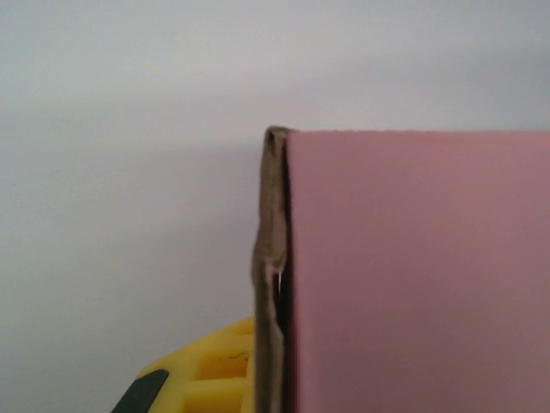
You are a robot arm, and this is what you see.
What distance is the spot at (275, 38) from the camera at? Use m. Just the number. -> 0.277
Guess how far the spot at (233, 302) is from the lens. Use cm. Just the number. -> 17.2
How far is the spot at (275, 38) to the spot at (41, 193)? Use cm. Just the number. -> 20.7
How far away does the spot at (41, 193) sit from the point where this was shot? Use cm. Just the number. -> 18.4
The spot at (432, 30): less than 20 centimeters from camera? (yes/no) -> no
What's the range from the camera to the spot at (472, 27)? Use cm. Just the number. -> 33.0
